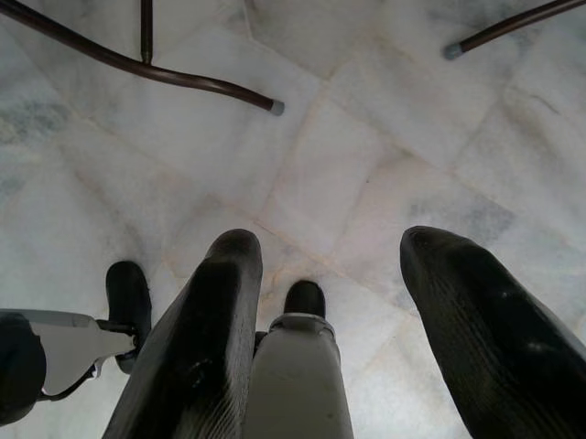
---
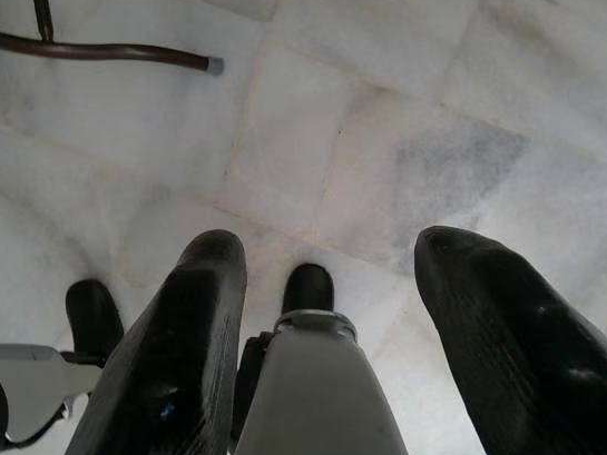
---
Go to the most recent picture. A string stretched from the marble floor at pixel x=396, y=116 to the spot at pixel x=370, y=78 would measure 7.0 cm.
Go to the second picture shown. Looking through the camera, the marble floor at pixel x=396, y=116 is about 65.9 cm away.
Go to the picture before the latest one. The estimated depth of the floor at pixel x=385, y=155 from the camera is 66.8 cm.
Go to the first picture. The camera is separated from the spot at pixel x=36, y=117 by 70.3 cm.
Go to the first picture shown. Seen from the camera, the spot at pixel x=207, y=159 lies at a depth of 68.1 cm.
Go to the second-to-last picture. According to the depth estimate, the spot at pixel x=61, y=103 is 70.3 cm from the camera.
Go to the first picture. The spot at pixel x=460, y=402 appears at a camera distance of 8.0 cm.
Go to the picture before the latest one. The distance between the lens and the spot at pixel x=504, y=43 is 67.8 cm.
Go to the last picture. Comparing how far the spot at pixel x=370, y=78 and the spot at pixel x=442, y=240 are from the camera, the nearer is the spot at pixel x=442, y=240.
